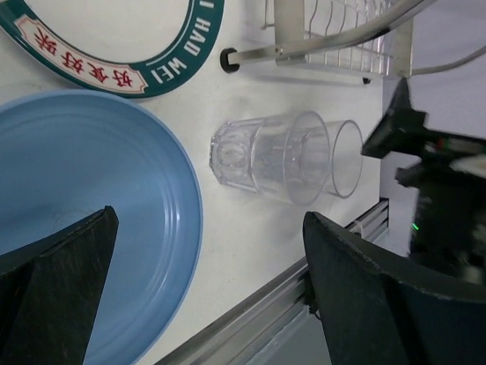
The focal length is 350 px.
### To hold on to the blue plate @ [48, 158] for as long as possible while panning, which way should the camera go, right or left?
Left.

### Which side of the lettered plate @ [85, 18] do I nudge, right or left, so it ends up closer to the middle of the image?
Left.

